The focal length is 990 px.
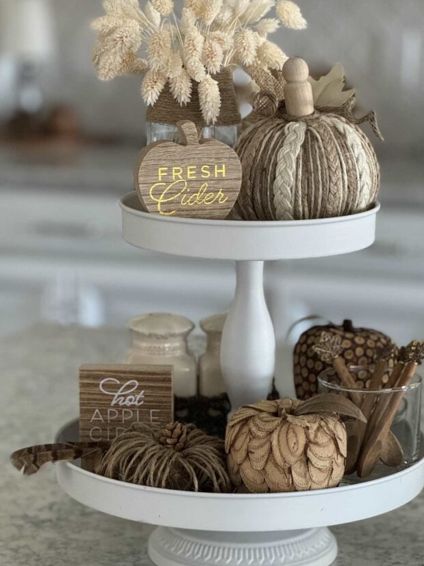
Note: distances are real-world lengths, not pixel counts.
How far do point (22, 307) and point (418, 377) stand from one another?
2031 mm

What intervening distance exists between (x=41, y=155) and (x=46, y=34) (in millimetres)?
509

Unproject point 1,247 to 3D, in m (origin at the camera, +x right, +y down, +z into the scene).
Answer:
(-0.60, -0.10, 2.82)

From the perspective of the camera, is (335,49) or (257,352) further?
(335,49)

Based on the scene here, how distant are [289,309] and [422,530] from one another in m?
1.62

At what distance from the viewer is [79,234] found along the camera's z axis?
274 cm

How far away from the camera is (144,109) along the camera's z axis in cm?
331

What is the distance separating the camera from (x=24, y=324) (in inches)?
112

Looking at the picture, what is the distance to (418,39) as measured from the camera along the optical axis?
10.5 feet

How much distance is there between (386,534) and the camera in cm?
103

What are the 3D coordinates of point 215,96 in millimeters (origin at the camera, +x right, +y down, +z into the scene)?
(3, -168, 894)

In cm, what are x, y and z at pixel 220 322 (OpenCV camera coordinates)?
(1, 4, 106)

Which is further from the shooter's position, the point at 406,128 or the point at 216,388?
the point at 406,128

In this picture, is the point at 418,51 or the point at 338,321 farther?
the point at 418,51

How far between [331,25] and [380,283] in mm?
1072

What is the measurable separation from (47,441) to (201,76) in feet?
1.90

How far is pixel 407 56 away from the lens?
10.5ft

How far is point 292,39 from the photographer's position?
10.7ft

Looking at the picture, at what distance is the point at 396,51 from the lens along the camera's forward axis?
3.21 metres

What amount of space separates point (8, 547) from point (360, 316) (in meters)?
1.74

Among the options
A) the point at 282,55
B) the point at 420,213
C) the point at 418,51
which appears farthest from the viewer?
the point at 418,51

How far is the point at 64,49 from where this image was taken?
11.5 feet

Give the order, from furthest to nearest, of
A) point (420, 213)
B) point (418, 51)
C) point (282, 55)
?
1. point (418, 51)
2. point (420, 213)
3. point (282, 55)
